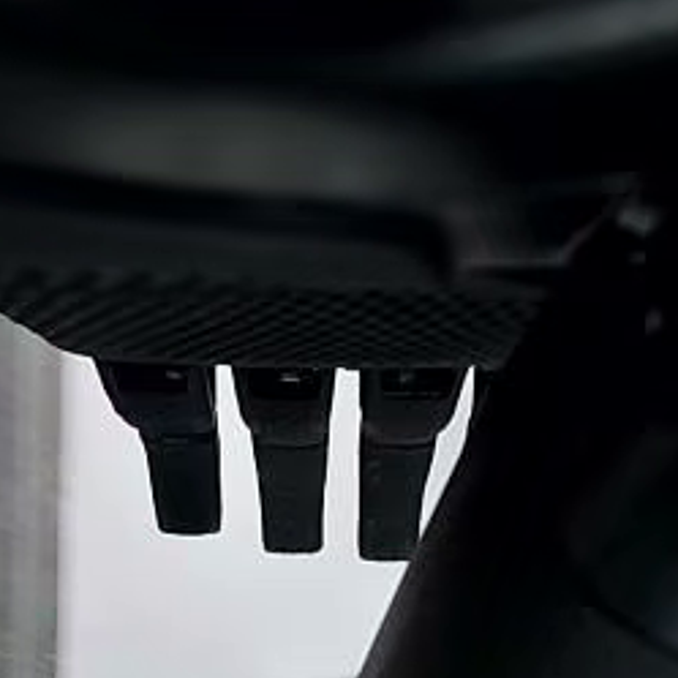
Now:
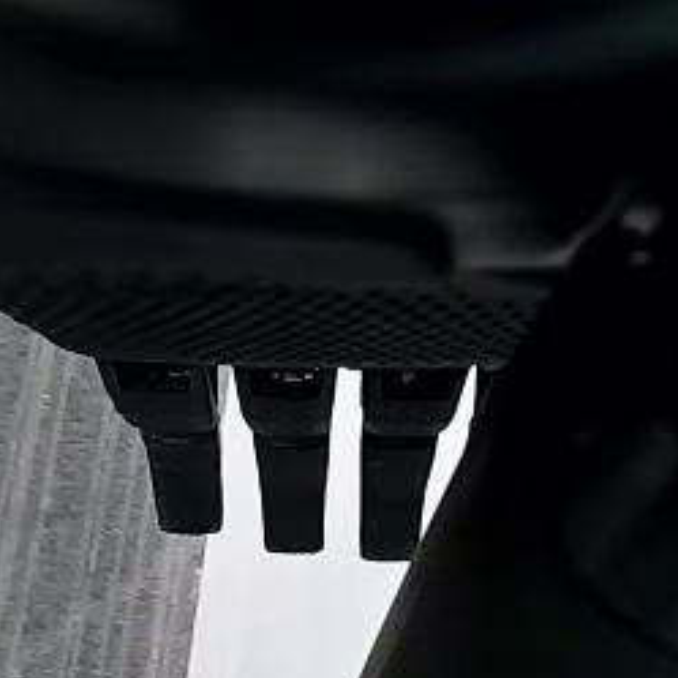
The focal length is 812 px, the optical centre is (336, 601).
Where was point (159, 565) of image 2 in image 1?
[8, 496]
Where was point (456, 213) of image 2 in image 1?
on the gripper
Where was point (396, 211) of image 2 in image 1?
on the gripper
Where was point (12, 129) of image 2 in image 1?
on the gripper
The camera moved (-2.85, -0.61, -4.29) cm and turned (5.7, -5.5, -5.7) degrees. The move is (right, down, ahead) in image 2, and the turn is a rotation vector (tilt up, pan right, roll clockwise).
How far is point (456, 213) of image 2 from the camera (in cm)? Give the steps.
Same point in image 1: it moves with the camera, so can't triangulate
Estimated depth ≈ 5.2 cm
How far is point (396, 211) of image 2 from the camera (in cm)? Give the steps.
Same point in image 1: it moves with the camera, so can't triangulate
Estimated depth ≈ 5.3 cm
